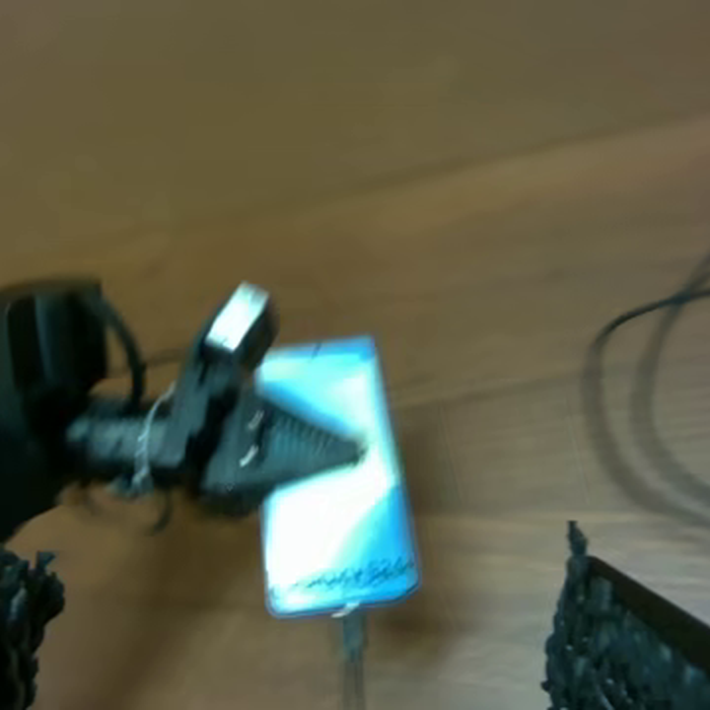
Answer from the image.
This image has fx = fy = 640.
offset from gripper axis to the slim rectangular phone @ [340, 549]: 0.017 m to the right, then 0.165 m down
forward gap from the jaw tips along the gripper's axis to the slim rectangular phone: 0.194 m
